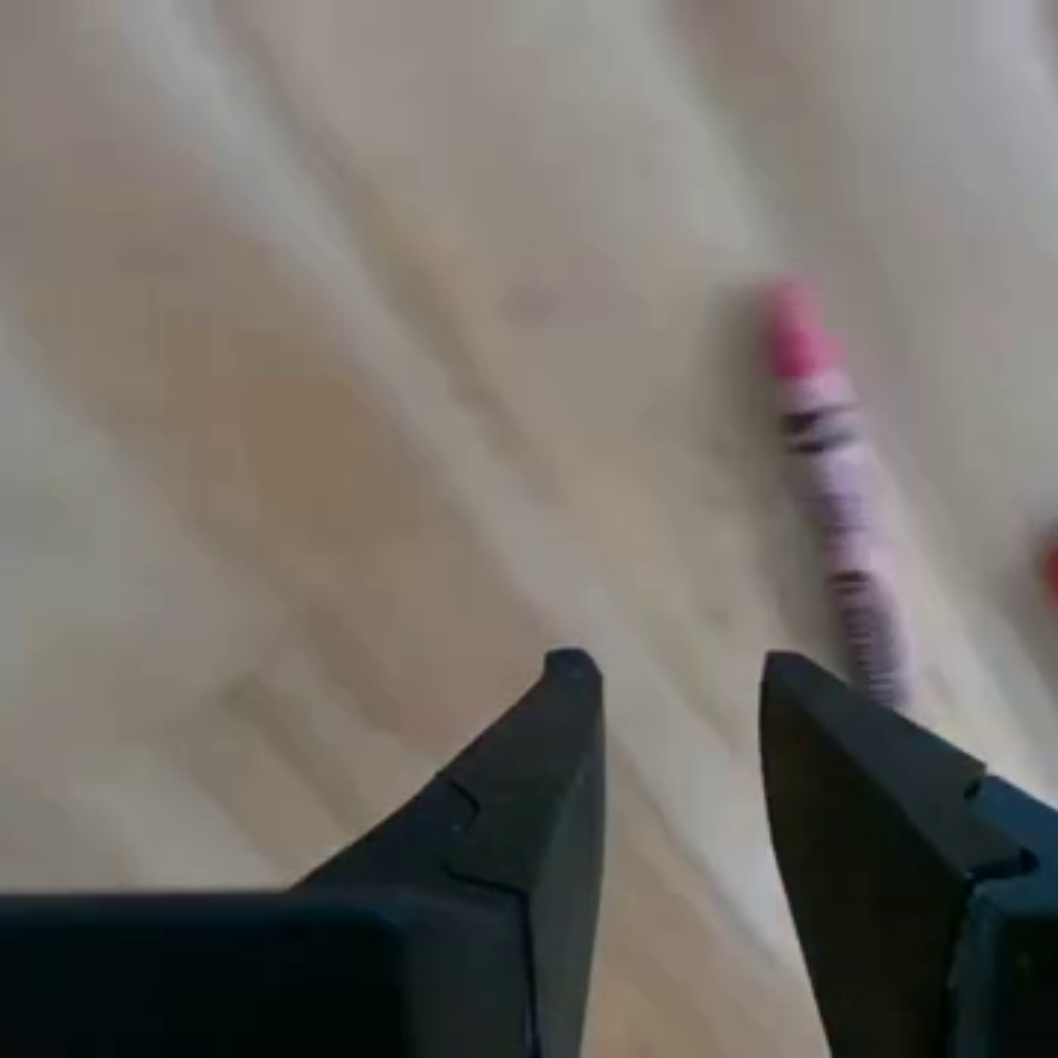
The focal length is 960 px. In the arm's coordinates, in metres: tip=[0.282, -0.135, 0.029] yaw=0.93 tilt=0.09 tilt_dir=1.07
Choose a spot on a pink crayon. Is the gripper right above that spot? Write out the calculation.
Pink crayon: pixel (830, 504)
Spot straight below the gripper: (653, 563)
Gap right in the picture ~ 0.027 m
Gap up in the picture ~ 0.009 m
Picture right, in the arm's axes = (cos(yaw), sin(yaw)) = (cos(0.93), sin(0.93)) = (0.598, 0.802)
Picture up, in the arm's axes = (-sin(yaw), cos(yaw)) = (-0.802, 0.598)
Move = gap right * picture right + gap up * picture up = 0.027 * (0.598, 0.802) + 0.009 * (-0.802, 0.598) = (0.009, 0.027) m
Goal = tip + move = (0.282, -0.135) + (0.009, 0.027) = (0.291, -0.108) m
Length of the move = sqrt(0.009**2 + 0.027**2) = 0.028 m
Lined up (within 0.02 m)? 0.028 >= 0.02, so no
